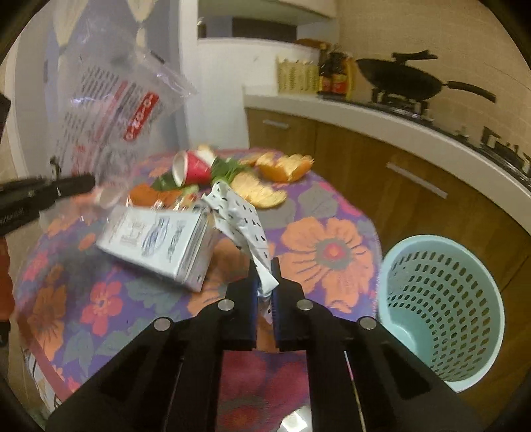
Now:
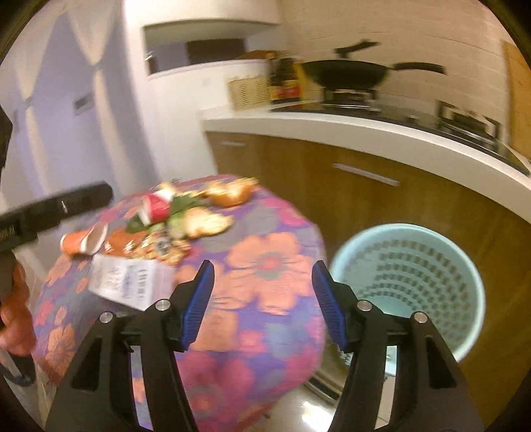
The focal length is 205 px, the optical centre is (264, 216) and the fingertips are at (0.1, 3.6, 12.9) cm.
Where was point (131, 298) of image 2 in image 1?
[156, 257]
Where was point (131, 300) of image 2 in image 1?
[155, 260]
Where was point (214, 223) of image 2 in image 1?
[263, 196]
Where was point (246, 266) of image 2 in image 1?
[305, 250]
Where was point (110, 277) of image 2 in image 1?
[129, 235]
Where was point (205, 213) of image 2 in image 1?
[252, 184]
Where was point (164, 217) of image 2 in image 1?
[203, 179]
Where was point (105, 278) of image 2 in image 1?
[122, 235]
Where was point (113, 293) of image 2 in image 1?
[130, 251]
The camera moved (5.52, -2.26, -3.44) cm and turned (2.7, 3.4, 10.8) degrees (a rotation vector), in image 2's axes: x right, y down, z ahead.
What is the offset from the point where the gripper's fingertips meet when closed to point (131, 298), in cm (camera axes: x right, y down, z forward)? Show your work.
Match in image 1: (156, 257)
Lens distortion: too large to triangulate
Estimated depth ≈ 16.2 cm
Right of the camera ≈ -13.3 cm
Down from the camera ≈ 8.2 cm
From the fingertips = (right, down, depth) - fingertips = (-13.3, 8.2, 16.2) - (0.1, 3.6, 12.9) = (-13.4, 4.6, 3.3) cm
Is that point where the fingertips would close? no
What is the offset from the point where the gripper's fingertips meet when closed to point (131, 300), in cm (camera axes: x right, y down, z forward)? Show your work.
Match in image 1: (155, 260)
Lens distortion: too large to triangulate
Estimated depth ≈ 16.0 cm
Right of the camera ≈ -13.2 cm
Down from the camera ≈ 8.4 cm
From the fingertips = (right, down, depth) - fingertips = (-13.2, 8.4, 16.0) - (0.1, 3.6, 12.9) = (-13.3, 4.8, 3.1) cm
Is that point where the fingertips would close? no
